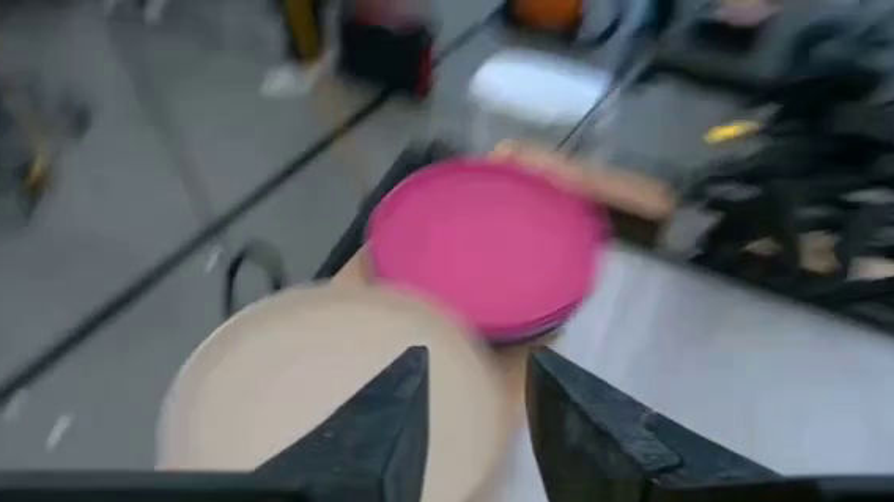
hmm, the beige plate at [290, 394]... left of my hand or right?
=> The beige plate at [290, 394]? left.
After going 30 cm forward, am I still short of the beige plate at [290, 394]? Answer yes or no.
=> no
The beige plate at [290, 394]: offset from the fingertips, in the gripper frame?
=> Move 11.6 cm to the left, 14.1 cm down and 22.2 cm forward.
